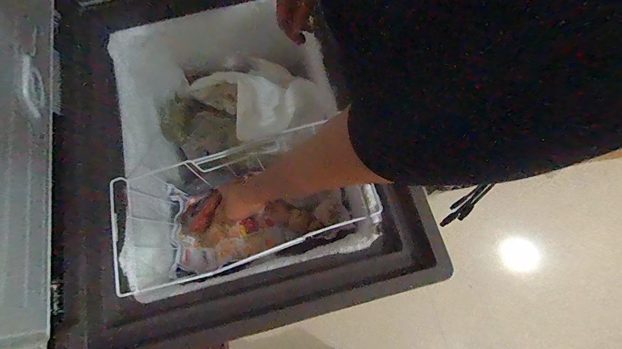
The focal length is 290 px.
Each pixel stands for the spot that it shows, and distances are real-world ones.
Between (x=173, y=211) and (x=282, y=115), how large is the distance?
302 millimetres

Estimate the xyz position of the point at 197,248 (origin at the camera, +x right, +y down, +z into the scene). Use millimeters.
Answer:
(-245, 161, 627)

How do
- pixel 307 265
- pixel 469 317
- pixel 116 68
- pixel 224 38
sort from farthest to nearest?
pixel 469 317 → pixel 224 38 → pixel 116 68 → pixel 307 265

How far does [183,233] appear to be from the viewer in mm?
606

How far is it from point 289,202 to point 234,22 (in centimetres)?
41.9

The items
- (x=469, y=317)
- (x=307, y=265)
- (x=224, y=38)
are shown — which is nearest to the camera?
(x=307, y=265)

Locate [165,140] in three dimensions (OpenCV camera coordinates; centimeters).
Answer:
(-33.9, -8.0, 67.6)

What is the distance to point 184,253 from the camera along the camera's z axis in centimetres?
60.2

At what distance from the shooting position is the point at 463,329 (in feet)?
3.413

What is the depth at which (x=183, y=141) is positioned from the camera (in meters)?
0.693

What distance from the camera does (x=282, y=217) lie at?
62.3 cm

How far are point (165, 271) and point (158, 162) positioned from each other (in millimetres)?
255

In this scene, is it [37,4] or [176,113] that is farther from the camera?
[176,113]

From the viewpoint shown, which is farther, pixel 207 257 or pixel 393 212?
pixel 207 257

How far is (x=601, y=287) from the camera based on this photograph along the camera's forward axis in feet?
2.541

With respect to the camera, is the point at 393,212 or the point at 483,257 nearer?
the point at 393,212

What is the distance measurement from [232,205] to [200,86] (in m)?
0.308

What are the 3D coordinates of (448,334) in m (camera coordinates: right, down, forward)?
(0.503, 0.587, 1.064)

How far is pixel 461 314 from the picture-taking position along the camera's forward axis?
1.080 m

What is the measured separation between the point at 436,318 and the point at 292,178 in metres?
0.920

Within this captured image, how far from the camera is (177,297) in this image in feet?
1.408

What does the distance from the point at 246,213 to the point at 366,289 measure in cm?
31.1

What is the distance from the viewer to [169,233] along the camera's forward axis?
1.882 feet
